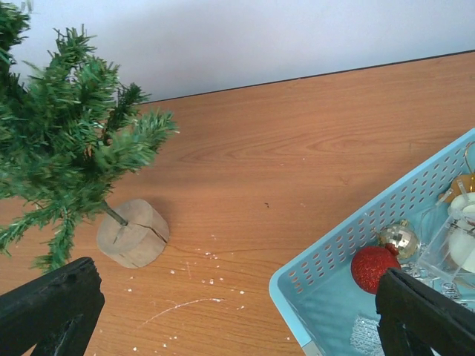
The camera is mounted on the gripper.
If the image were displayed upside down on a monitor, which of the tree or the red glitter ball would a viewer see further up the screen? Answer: the red glitter ball
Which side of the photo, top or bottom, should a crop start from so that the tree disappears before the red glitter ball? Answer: top
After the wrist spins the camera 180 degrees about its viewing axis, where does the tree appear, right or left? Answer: right
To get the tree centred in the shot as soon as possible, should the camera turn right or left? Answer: left
